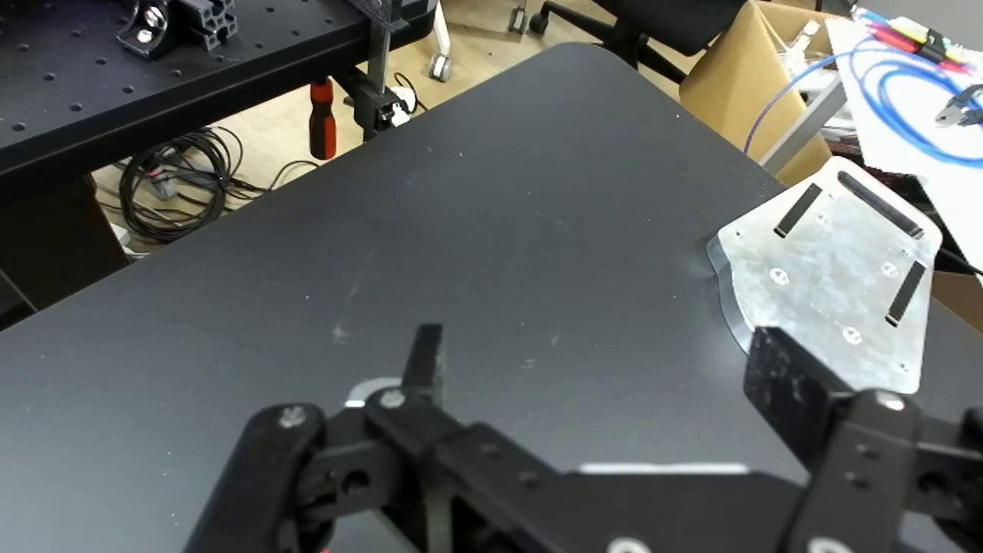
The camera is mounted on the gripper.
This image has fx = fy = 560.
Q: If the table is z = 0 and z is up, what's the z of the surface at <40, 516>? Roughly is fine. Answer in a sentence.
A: Measured up from the table, the surface at <40, 516> is at 0 inches.
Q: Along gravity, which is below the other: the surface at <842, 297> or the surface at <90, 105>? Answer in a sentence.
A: The one that's lower is the surface at <842, 297>.
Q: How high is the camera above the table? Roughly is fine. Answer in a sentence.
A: The lens's height over the table is 13 inches.
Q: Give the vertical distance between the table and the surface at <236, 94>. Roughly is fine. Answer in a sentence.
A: Measured up from the table, the surface at <236, 94> is at 2 inches.
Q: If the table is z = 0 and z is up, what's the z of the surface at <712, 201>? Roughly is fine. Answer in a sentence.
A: The surface at <712, 201> is 0 inches above the table.
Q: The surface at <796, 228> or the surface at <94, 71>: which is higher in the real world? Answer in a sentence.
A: Of the surface at <796, 228> and the surface at <94, 71>, the surface at <94, 71> is higher.
